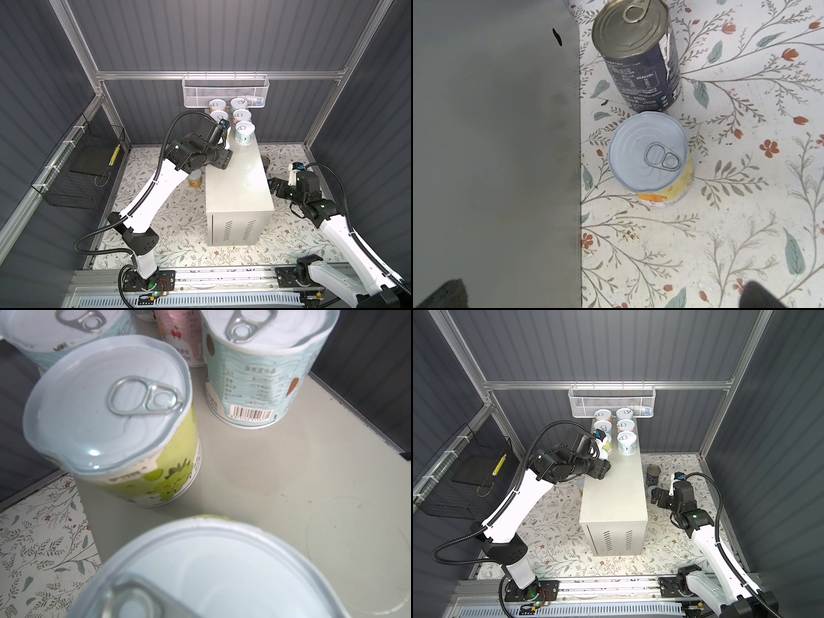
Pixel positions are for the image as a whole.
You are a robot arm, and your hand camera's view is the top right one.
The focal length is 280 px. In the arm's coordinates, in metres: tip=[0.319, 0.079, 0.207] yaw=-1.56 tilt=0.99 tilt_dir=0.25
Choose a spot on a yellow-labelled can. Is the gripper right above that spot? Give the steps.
Yellow-labelled can: at (651, 160)
Where the gripper would land: (673, 293)
Gap right in the picture ≈ 0.001 m
Gap up in the picture ≈ 0.100 m
Picture right, in the arm's axes = (cos(yaw), sin(yaw)) = (cos(-1.56), sin(-1.56)) = (0.011, -1.000)
Picture up, in the arm's axes = (-sin(yaw), cos(yaw)) = (1.000, 0.011)
Move = gap right · picture right + gap up · picture up = 0.001 · (0.011, -1.000) + 0.100 · (1.000, 0.011) = (0.100, 0.000) m
New position = tip + move = (0.319, 0.079) + (0.100, 0.000) = (0.419, 0.079) m
Distance to move = √(0.100² + 0.000²) = 0.100 m
Lined up (within 0.02 m)? 0.100 ≥ 0.02, so no
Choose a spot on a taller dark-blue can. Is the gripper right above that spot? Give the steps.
Taller dark-blue can: at (635, 50)
Where the gripper would land: (673, 293)
Gap right in the picture ≈ 0.003 m
Gap up in the picture ≈ 0.179 m
Picture right, in the arm's axes = (cos(yaw), sin(yaw)) = (cos(-1.56), sin(-1.56)) = (0.011, -1.000)
Picture up, in the arm's axes = (-sin(yaw), cos(yaw)) = (1.000, 0.011)
Move = gap right · picture right + gap up · picture up = 0.003 · (0.011, -1.000) + 0.179 · (1.000, 0.011) = (0.179, -0.001) m
New position = tip + move = (0.319, 0.079) + (0.179, -0.001) = (0.498, 0.078) m
Distance to move = √(0.179² + (-0.001)²) = 0.179 m
Lined up (within 0.02 m)? 0.179 ≥ 0.02, so no
